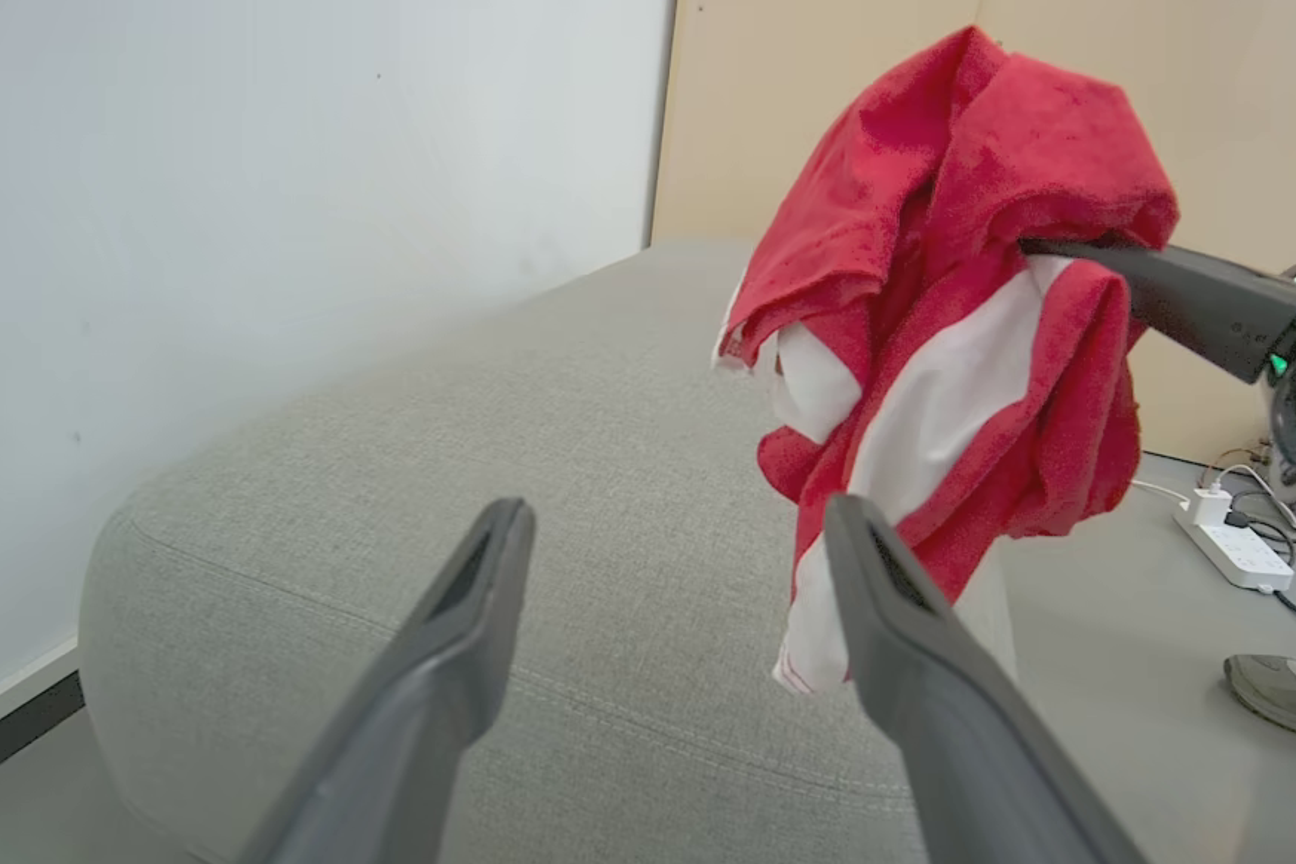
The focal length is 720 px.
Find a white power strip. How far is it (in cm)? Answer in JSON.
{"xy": [1232, 542], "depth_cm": 108.6}
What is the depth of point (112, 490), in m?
0.643
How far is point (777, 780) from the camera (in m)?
0.321
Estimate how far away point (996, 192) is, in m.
0.184
